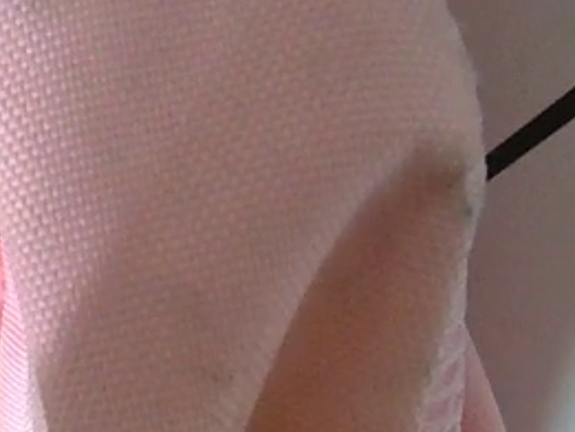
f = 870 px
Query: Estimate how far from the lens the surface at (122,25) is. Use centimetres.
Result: From the viewpoint of this photo, the surface at (122,25) is 8.4 centimetres away.
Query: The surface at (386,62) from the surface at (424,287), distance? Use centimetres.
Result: The segment joining the surface at (386,62) and the surface at (424,287) has a length of 2.2 centimetres.
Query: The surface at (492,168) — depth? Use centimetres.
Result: The camera's distance to the surface at (492,168) comes out to 16.0 centimetres.
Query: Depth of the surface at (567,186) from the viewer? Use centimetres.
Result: Looking through the camera, the surface at (567,186) is about 14.9 centimetres away.
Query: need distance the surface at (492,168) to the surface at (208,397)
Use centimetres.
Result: Going straight from the surface at (492,168) to the surface at (208,397) covers 9.5 centimetres.
